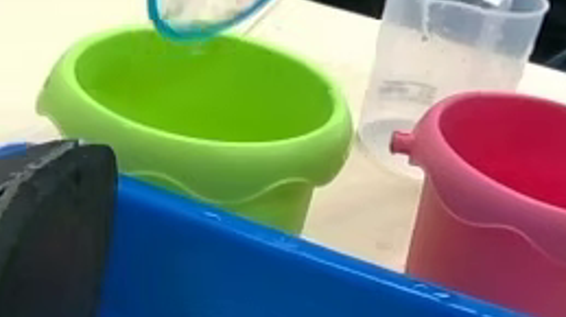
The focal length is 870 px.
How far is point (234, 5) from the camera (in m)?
0.389
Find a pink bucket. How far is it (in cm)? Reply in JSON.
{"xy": [547, 210], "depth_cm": 31.6}
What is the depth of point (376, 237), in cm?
46.0
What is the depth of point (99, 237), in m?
0.096
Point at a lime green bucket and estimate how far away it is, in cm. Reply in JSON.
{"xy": [228, 123], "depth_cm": 42.6}
